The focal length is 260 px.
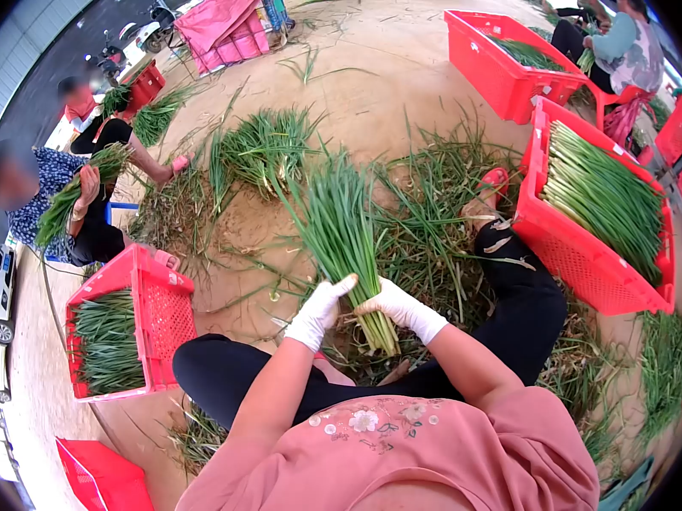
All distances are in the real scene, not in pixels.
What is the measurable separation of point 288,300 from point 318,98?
0.89 m

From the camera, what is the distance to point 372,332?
18.68 inches

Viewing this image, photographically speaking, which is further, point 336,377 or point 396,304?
point 336,377

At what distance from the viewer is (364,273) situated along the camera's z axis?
47.8 cm

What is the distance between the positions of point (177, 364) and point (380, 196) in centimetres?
72.9

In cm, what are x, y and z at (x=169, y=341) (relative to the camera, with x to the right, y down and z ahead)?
(-50.4, 25.8, 62.4)

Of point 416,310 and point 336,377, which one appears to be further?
point 336,377

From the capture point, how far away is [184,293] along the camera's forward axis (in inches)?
31.38

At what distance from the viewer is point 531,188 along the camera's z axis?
41.9 cm

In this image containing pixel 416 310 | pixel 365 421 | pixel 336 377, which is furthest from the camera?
pixel 336 377

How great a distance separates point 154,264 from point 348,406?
2.218 ft

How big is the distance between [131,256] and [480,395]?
2.848 feet

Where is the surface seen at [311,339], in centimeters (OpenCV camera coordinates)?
(-4.9, 13.9, 41.7)

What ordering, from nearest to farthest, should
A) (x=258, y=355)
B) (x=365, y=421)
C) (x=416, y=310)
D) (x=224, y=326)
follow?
(x=365, y=421) < (x=416, y=310) < (x=258, y=355) < (x=224, y=326)

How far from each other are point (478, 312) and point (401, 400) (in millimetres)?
447

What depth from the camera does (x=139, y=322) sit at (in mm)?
486

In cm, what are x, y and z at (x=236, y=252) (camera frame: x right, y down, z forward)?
(-35.9, -1.1, 85.5)

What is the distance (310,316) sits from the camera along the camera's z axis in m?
0.43

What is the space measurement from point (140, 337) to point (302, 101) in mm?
1119

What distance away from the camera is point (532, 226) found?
0.52m

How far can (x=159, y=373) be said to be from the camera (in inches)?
19.09

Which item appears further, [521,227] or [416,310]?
[521,227]

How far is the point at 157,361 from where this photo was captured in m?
0.50
